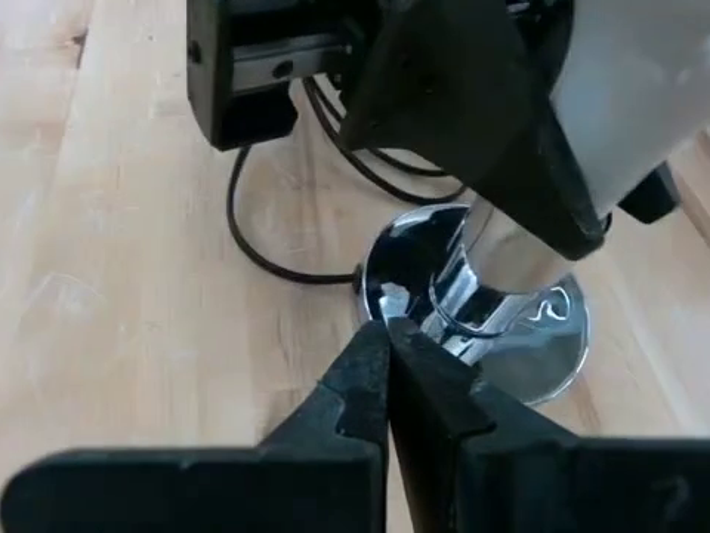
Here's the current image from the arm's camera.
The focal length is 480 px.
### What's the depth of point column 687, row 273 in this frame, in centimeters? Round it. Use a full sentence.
Point column 687, row 273 appears at a camera distance of 26 cm.

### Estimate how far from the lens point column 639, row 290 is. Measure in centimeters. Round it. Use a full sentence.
From where the picture was taken, point column 639, row 290 is about 25 cm away.

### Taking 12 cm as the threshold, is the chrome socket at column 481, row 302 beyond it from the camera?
yep

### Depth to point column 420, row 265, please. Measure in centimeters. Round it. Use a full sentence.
Point column 420, row 265 lies at roughly 19 cm from the camera.

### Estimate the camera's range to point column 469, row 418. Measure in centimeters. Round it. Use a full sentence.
The z-distance from the camera to point column 469, row 418 is 6 cm.

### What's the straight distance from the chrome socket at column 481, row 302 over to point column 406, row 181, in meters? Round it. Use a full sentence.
Going straight from the chrome socket at column 481, row 302 to point column 406, row 181 covers 0.11 m.

